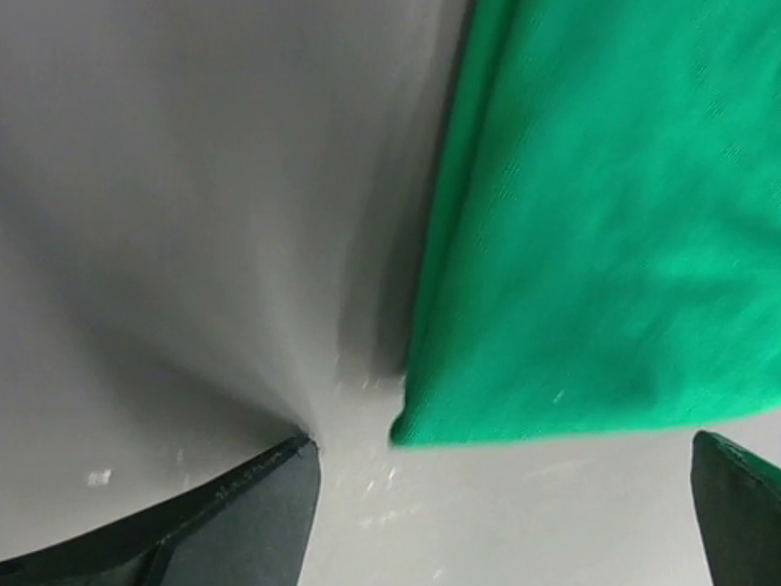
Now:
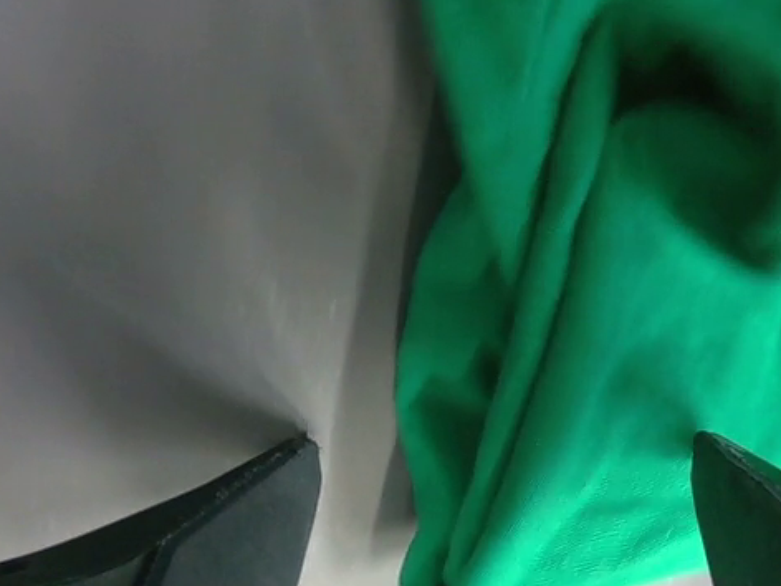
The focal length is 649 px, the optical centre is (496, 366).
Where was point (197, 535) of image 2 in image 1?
on the gripper
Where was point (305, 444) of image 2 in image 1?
on the gripper
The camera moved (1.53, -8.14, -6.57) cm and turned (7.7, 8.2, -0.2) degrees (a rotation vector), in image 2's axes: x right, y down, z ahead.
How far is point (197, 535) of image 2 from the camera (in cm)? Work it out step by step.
In image 1: it moves with the camera, so can't triangulate
Depth ≈ 9.2 cm
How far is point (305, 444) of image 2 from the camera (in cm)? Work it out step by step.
In image 1: it moves with the camera, so can't triangulate
Depth ≈ 14.1 cm
